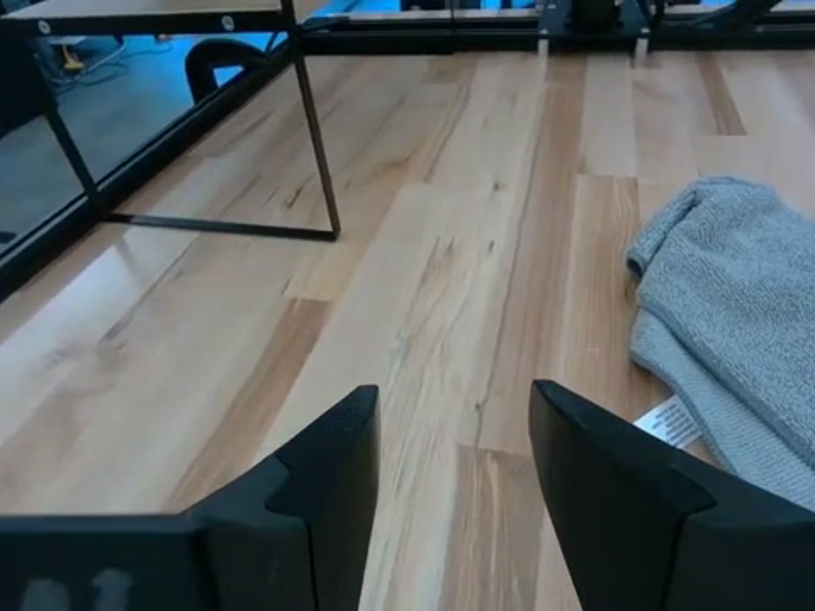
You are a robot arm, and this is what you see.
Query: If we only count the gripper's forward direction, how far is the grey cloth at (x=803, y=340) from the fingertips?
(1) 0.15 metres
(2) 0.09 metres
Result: (1)
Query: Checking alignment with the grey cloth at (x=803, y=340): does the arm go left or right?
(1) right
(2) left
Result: (1)
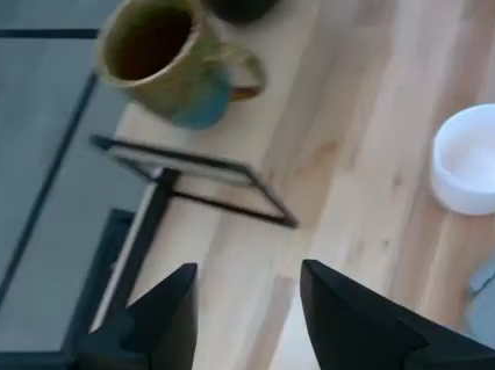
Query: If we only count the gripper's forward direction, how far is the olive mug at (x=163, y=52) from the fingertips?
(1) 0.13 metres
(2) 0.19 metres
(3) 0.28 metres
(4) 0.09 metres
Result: (3)
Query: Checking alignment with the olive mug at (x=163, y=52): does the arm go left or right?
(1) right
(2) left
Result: (2)
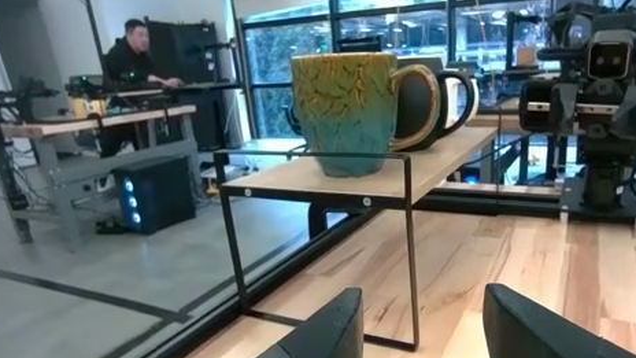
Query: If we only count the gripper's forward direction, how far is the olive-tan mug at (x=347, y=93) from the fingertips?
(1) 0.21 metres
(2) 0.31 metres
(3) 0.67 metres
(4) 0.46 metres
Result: (2)
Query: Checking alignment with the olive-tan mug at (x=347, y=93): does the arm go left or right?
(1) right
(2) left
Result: (2)
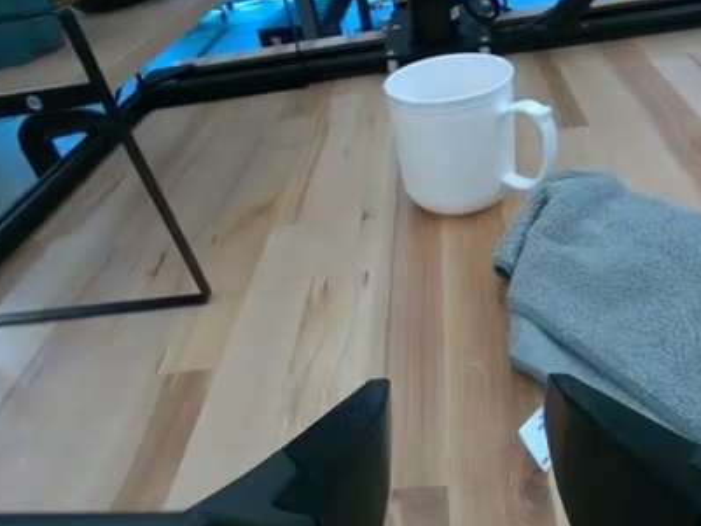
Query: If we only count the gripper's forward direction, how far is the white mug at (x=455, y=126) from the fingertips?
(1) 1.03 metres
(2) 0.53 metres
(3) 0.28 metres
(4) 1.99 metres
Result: (3)
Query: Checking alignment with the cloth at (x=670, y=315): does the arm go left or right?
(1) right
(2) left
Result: (1)
